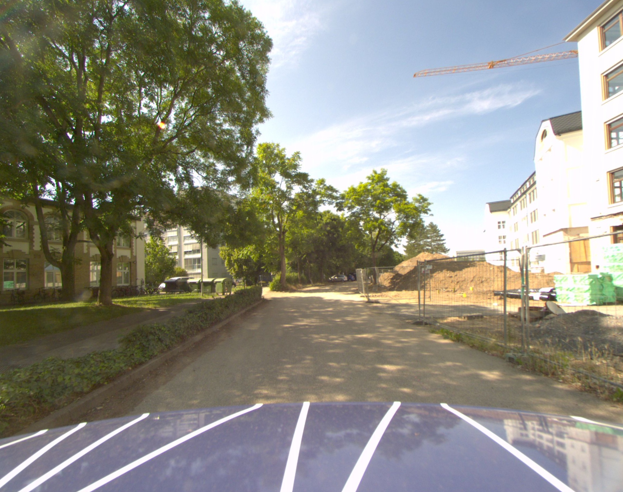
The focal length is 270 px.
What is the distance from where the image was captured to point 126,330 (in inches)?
302

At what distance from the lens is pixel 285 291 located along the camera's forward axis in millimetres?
25201

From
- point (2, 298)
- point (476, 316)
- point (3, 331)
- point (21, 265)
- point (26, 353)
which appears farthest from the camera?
point (21, 265)

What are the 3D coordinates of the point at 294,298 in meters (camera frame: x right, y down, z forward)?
(-1.23, 3.84, 18.99)

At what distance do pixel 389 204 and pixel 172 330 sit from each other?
2338cm

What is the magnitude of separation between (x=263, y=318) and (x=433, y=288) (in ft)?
51.0

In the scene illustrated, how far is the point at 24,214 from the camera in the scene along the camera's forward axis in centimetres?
1916

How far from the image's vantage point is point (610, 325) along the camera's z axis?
5.77 m

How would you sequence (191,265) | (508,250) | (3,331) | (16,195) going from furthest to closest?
(508,250) > (191,265) > (3,331) > (16,195)

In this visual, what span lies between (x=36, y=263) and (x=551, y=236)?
53.9m

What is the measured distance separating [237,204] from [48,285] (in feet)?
64.4

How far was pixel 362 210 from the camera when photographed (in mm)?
26892

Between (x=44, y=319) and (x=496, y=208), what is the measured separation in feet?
287

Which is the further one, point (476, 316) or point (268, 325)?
point (476, 316)

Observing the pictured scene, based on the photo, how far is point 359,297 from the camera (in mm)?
19199

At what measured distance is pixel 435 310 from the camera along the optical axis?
40.7ft

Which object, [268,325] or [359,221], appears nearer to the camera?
[268,325]

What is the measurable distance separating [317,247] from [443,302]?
1773cm

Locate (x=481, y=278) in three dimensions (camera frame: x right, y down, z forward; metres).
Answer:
(12.59, 2.44, 19.88)

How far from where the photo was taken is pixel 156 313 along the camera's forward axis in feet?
36.5

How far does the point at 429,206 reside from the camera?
24836mm

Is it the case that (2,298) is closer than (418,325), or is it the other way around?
(418,325)

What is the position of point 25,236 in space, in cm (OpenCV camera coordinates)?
(-2385, -79, 2205)
